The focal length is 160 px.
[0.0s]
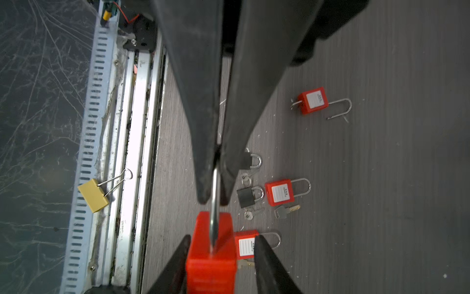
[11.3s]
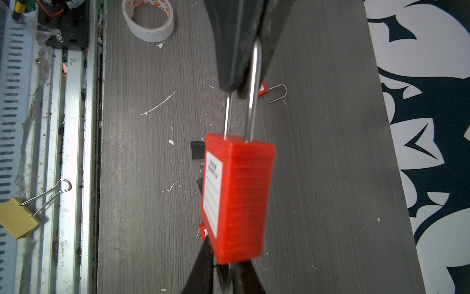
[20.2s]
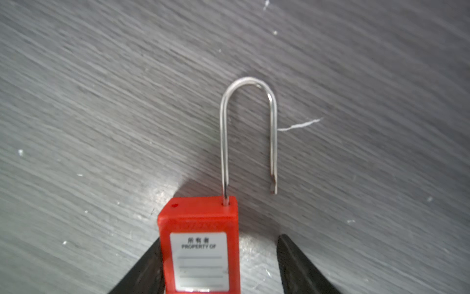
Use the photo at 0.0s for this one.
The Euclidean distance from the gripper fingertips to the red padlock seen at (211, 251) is 2.4 centimeters.
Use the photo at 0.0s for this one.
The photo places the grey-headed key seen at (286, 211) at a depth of 32.2 centimeters.
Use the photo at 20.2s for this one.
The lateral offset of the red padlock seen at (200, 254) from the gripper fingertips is 1.1 centimeters to the left.
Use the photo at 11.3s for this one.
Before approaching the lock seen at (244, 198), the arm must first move 0.8 centimeters to the right and 4.4 centimeters up.
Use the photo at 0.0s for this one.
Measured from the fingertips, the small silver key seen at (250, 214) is 23.9 centimeters away.
